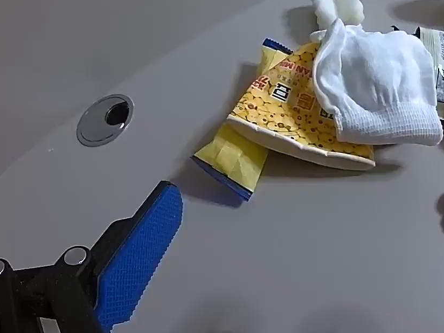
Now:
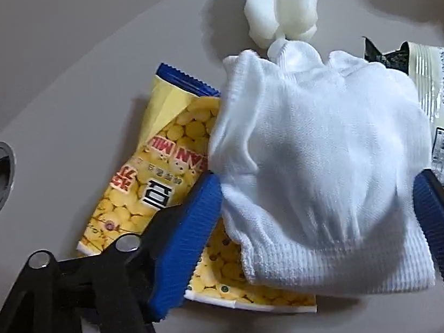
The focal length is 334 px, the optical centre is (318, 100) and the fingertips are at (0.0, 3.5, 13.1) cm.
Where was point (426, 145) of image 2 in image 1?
[431, 69]
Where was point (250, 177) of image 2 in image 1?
[338, 76]
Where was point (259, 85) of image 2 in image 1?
[343, 33]
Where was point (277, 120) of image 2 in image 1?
[352, 49]
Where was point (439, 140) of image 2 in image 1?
[440, 75]
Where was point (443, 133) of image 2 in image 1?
[442, 71]
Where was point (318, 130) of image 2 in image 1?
[374, 51]
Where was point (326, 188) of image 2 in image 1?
[380, 76]
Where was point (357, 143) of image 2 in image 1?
[394, 58]
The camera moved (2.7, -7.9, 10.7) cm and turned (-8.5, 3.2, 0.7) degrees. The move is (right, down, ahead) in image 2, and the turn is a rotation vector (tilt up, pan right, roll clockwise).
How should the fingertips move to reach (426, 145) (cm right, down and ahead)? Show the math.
Same point in image 1: (431, 69)
Lens distortion: small
With the camera's turn undone = (431, 69) rotated by (8.5, -3.2, -0.7) degrees = (412, 18)
Parallax in y = 18 - 145 = -127 px
Pixels from centre = 18 - 100 = -82 px
Depth = (focal length × move down - pixels from centre × move ahead) / parallax = (334 × (-7.9) - (-82) × 10.7) / (-127) = (-2638.6 - (-877.4)) / (-127) = -1761.2 / (-127) = 13.9 cm
Right of the camera ≈ 4.7 cm
Down from the camera ≈ 2.0 cm
From the fingertips = (right, down, depth) - fingertips = (4.7, 2.0, 13.9) - (0.0, 3.5, 13.1) = (4.7, -1.5, 0.8) cm
Would the fingertips close on that exact spot? maybe
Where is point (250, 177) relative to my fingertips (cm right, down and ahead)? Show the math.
Same point in image 1: (338, 76)
Lens distortion: small
With the camera's turn undone = (338, 76) rotated by (8.5, -3.2, -0.7) degrees = (319, 25)
Parallax in y = 25 - 177 = -152 px
Pixels from centre = 25 - 100 = -75 px
Depth = (focal length × move down - pixels from centre × move ahead) / parallax = (334 × (-7.9) - (-75) × 10.7) / (-152) = (-2638.6 - (-802.5)) / (-152) = -1836.1 / (-152) = 12.1 cm
Right of the camera ≈ -2.6 cm
Down from the camera ≈ 2.9 cm
From the fingertips = (right, down, depth) - fingertips = (-2.6, 2.9, 12.1) - (0.0, 3.5, 13.1) = (-2.6, -0.6, -1.0) cm
Would the fingertips close on that exact spot? maybe
